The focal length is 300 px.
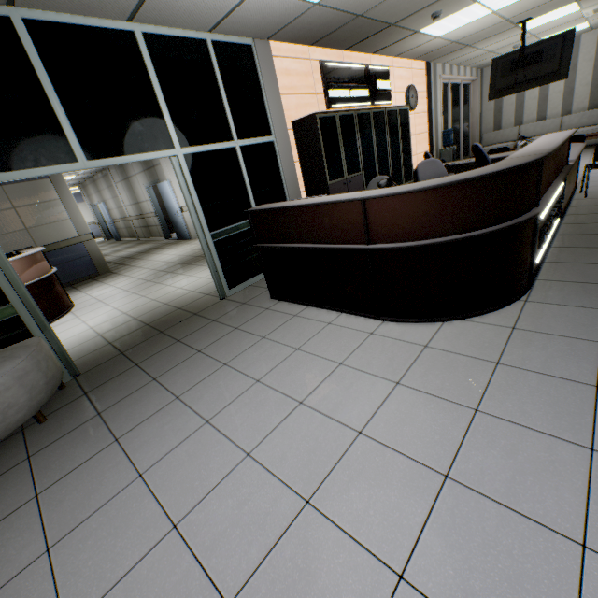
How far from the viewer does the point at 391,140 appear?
20.6 feet

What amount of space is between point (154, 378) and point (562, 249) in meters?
4.74

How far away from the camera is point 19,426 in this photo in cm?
242

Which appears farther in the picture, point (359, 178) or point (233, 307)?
point (359, 178)

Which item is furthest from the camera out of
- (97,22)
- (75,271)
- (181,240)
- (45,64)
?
(181,240)

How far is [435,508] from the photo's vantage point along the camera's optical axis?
4.50ft

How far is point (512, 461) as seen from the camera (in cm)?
149

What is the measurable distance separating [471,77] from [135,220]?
14498 mm

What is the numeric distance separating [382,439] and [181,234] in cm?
1078

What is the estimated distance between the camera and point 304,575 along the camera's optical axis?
1.26 m

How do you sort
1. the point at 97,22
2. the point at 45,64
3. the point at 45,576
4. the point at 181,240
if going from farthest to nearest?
the point at 181,240, the point at 97,22, the point at 45,64, the point at 45,576

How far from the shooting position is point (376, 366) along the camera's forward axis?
2.35 meters

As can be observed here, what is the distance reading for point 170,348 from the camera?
342 centimetres

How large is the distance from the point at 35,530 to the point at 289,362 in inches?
73.9

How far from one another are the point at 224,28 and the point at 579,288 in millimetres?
4928

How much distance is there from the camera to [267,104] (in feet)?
15.1

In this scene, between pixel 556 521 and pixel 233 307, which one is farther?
pixel 233 307

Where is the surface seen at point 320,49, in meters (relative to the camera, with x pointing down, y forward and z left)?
(-4.37, 5.25, -0.39)

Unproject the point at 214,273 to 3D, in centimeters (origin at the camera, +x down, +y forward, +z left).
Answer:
(-37, 433, 122)

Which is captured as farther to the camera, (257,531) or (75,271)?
(75,271)

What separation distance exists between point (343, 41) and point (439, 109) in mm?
5378

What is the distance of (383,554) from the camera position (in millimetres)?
1261

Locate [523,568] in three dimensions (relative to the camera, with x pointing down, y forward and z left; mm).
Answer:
(1018, 1129, -848)
